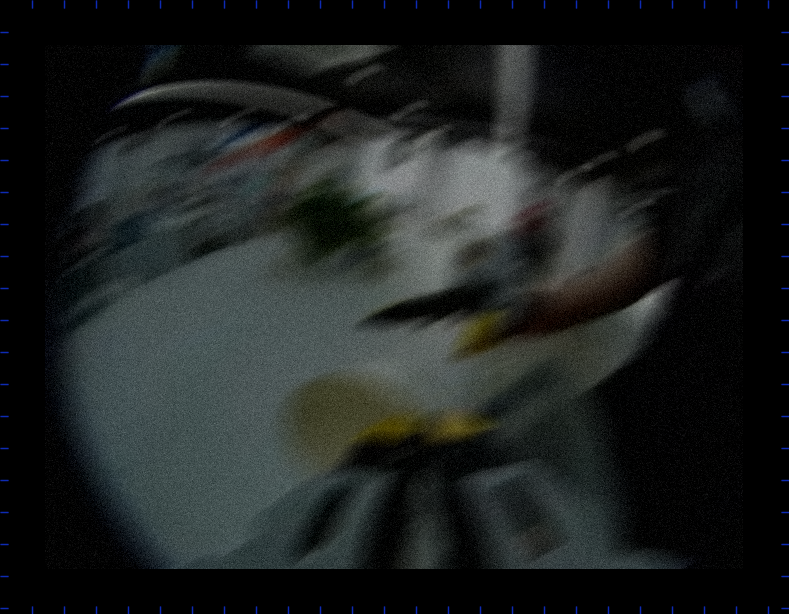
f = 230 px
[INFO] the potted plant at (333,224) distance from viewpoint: 68.3 cm
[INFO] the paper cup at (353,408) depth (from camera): 9.7 cm
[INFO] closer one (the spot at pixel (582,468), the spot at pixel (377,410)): the spot at pixel (377,410)
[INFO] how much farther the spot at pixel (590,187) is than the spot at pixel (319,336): 261.9 cm
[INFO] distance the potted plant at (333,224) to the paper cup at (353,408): 68.1 cm
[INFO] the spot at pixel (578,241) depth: 347.6 cm
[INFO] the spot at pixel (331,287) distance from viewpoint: 71.1 cm
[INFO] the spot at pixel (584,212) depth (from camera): 332.8 cm
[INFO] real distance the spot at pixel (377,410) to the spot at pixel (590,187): 563.8 cm
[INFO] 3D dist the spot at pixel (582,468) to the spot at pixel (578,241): 499.6 cm
